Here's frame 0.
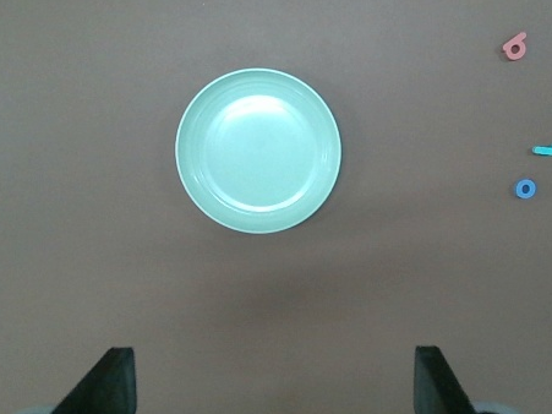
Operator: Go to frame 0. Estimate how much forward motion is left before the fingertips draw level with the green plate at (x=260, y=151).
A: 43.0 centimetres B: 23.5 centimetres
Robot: A
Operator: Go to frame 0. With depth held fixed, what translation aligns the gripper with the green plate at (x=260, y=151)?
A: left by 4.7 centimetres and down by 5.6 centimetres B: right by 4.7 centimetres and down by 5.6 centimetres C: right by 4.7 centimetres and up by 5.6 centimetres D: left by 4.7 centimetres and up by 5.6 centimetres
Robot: D
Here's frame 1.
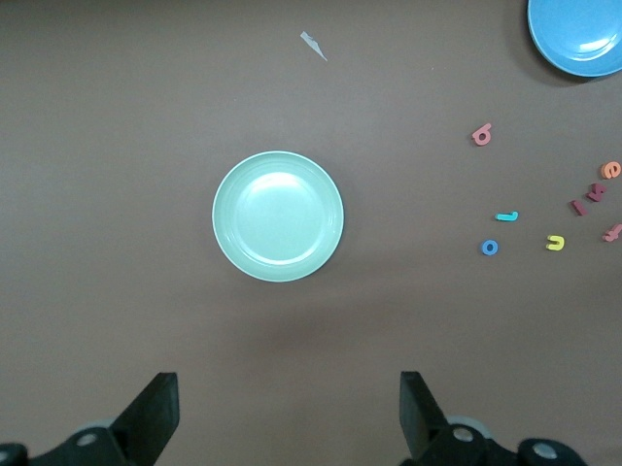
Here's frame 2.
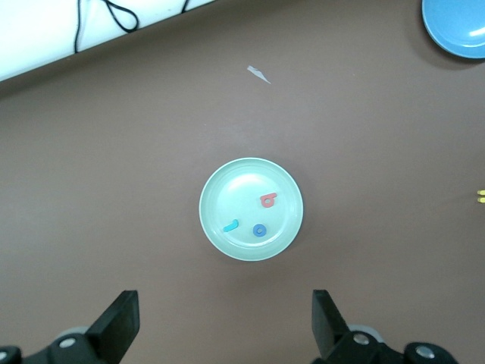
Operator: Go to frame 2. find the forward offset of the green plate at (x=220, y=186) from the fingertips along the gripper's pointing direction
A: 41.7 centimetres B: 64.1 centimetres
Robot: A
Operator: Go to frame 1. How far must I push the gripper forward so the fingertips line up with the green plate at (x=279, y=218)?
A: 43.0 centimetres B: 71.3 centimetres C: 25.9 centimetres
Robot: A
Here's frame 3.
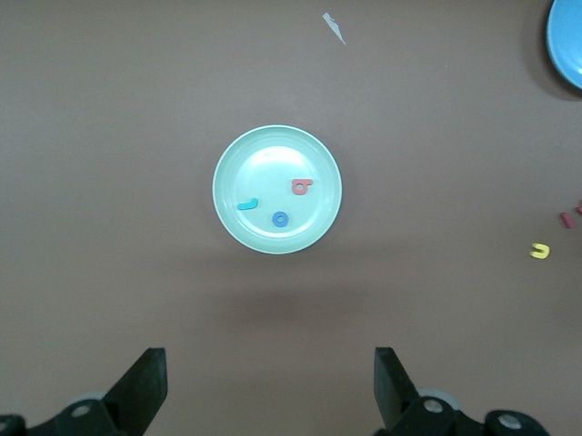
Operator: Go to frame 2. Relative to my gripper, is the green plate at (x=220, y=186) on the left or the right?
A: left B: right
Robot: A
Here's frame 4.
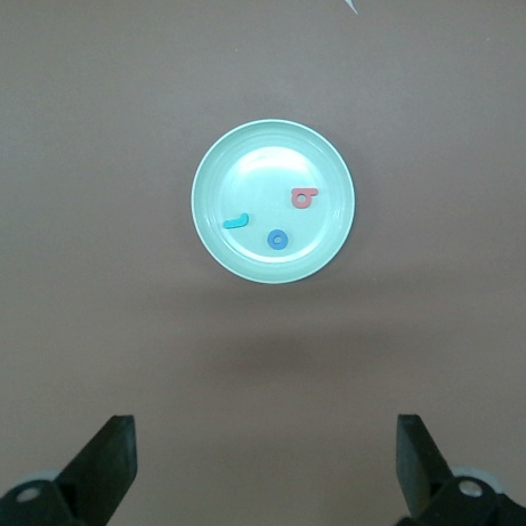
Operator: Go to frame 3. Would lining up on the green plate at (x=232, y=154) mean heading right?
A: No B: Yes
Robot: A
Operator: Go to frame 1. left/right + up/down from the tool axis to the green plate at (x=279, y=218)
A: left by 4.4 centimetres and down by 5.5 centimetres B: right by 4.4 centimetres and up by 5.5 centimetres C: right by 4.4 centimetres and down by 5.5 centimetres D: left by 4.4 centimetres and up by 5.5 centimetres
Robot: D
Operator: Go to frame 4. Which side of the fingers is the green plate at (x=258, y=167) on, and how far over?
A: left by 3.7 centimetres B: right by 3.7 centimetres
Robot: A
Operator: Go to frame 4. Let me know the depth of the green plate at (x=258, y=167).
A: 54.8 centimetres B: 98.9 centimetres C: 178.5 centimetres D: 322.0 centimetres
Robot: A
